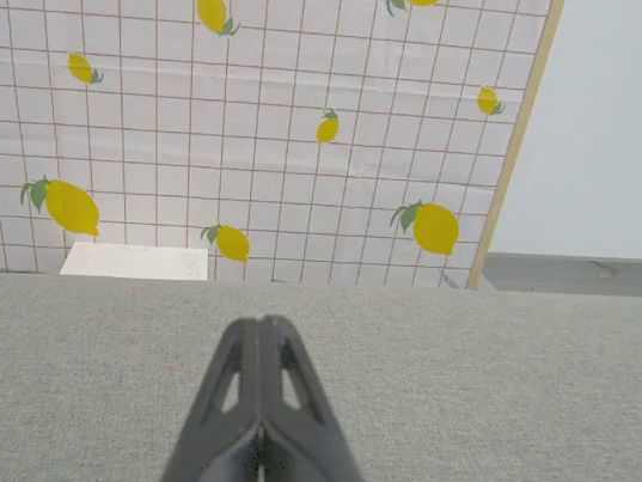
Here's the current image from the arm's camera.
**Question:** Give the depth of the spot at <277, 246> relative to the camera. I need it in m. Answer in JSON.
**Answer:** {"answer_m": 0.995}

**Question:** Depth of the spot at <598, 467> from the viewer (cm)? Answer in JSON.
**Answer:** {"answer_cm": 31.6}

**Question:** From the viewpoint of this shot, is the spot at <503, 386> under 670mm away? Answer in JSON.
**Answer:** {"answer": true}

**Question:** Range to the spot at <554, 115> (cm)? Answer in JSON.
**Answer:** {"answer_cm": 115.8}

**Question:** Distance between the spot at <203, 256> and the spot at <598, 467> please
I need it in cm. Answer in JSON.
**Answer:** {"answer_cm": 72.6}

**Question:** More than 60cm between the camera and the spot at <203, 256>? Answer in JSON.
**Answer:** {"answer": true}

